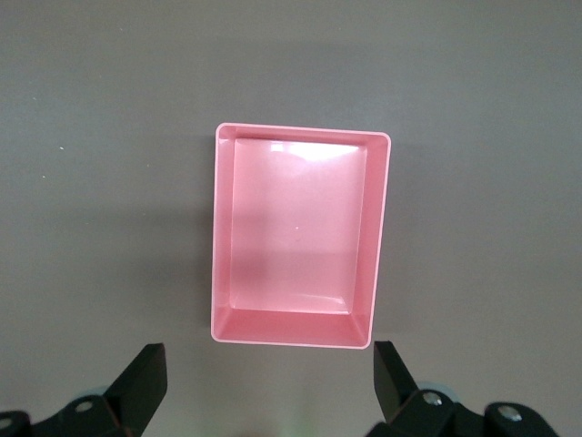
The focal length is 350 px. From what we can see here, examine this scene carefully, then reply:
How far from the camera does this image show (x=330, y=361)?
25.26 inches

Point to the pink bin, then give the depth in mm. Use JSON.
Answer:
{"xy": [296, 228], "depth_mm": 601}

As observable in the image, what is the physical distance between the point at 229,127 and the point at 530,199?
0.52 metres

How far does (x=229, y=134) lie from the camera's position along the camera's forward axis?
52.4cm

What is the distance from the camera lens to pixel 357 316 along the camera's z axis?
23.02 inches

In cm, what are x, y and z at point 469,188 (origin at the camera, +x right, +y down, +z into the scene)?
(29.9, -5.4, 59.4)

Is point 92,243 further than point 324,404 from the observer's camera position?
No

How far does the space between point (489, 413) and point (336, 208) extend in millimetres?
504

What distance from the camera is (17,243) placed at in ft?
1.97

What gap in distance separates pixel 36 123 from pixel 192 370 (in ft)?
1.63

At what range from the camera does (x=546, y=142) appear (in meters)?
0.58

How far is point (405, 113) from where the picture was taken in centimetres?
57.3

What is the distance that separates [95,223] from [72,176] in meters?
0.09

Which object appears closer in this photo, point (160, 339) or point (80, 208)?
point (80, 208)

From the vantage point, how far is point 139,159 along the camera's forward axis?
581 millimetres

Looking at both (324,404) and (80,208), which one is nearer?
(80,208)

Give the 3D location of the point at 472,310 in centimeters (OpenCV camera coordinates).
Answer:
(32.3, 16.4, 62.9)

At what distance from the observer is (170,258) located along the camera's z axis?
1.994 feet
